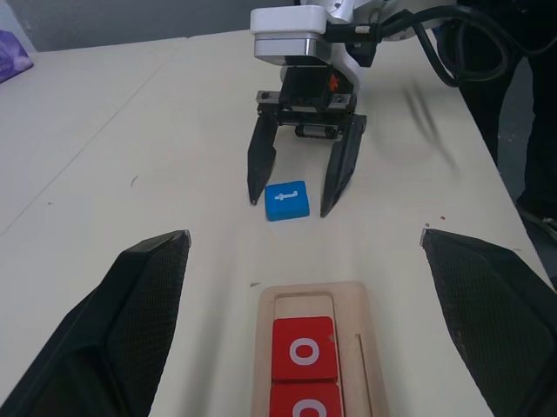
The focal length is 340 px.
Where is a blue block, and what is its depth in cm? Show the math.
Pixel: (287, 201)
Edge pixels: (266, 204), (307, 197)
Size in pixels = sqrt((307 - 266)**2 + (204 - 197)**2) = 42 px
True size ~ 3.1 cm
Distance = focal length * true size / size in pixels = 340 * 3.1 / 42 = 25.1 cm
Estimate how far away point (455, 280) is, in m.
0.09
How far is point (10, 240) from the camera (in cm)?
28.7
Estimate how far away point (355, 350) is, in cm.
17.4
